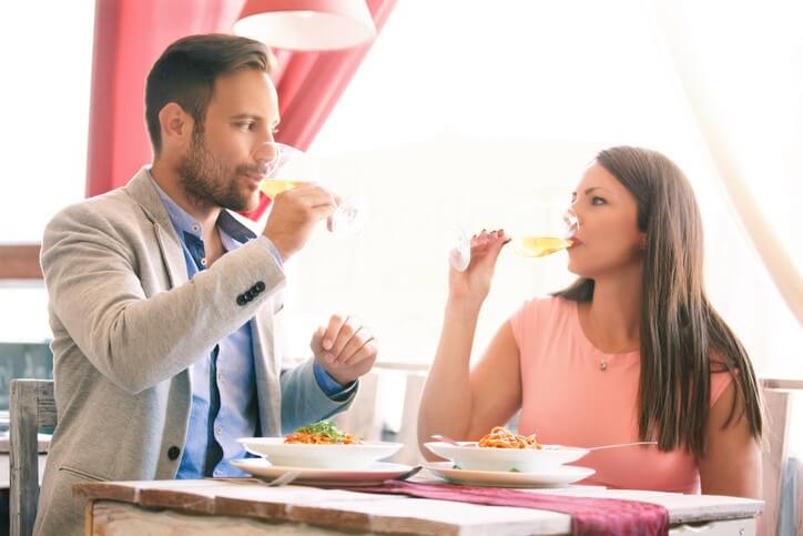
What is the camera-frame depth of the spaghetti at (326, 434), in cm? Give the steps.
Opposite edges: (284, 439), (360, 440)
Real size across the view ≈ 9.1 cm
Size in pixels = √((360 - 284)² + (440 - 439)²) = 76 px
Focal length ≈ 1570 px
Distance = focal length · real size / size in pixels = 1570 · 9.1 / 76 = 188.0 cm
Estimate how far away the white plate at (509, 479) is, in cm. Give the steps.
Opposite edges: (424, 469), (594, 474)
Real size across the view ≈ 20.0 cm
Size in pixels = √((594 - 424)² + (474 - 469)²) = 170 px
Distance = focal length · real size / size in pixels = 1570 · 20.0 / 170 = 184.7 cm
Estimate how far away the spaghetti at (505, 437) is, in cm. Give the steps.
Opposite edges: (477, 445), (541, 445)
Real size across the view ≈ 7.7 cm
Size in pixels = 541 - 477 = 64 px
Distance = focal length · real size / size in pixels = 1570 · 7.7 / 64 = 188.9 cm
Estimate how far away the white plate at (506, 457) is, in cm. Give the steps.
Opposite edges: (425, 448), (589, 453)
Real size across the view ≈ 19.5 cm
Size in pixels = √((589 - 425)² + (453 - 448)²) = 164 px
Distance = focal length · real size / size in pixels = 1570 · 19.5 / 164 = 186.7 cm
